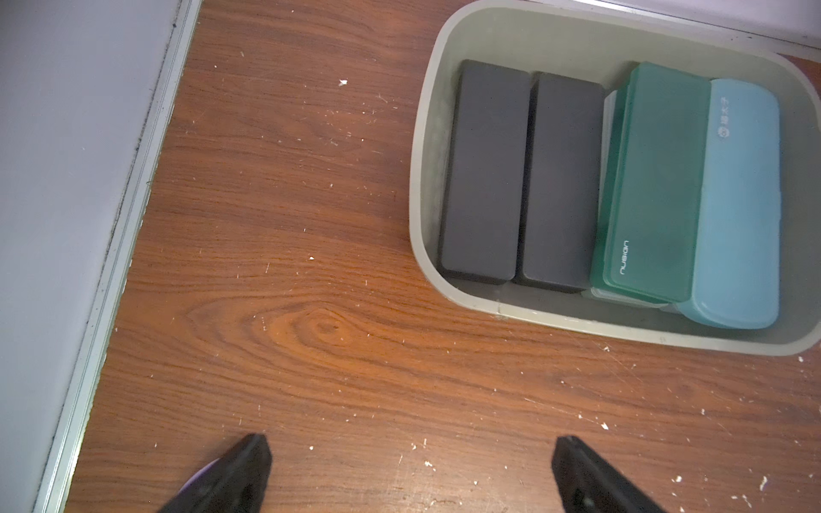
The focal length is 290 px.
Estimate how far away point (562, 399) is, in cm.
27.2
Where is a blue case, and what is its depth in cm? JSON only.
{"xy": [733, 300], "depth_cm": 24.3}
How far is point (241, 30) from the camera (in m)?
0.32
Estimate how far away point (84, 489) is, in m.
0.24
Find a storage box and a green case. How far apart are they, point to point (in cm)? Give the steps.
Storage box: pixel (586, 45), depth: about 27.1 cm
Green case: pixel (651, 196), depth: about 24.9 cm
Difference in the image plane: about 14.5 cm
Depth difference = 27.1 - 24.9 = 2.2 cm
Total distance = sqrt(difference in the image plane^2 + depth difference^2) = sqrt(14.5^2 + 2.2^2) = 14.7 cm
